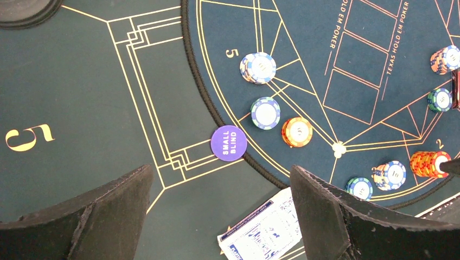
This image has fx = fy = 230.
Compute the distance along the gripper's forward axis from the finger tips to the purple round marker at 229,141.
113 millimeters

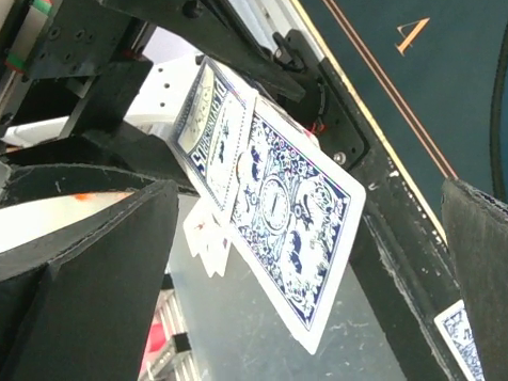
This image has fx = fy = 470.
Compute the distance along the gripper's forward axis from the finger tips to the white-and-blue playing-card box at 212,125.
72 millimeters

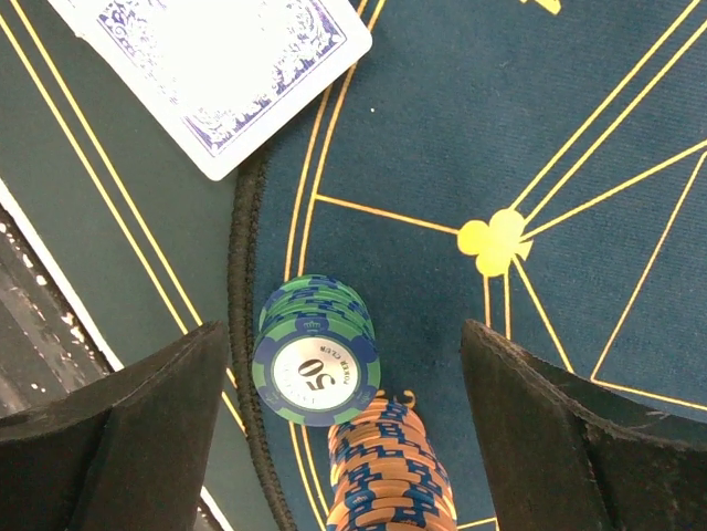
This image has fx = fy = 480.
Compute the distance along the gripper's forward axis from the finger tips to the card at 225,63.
53 millimeters

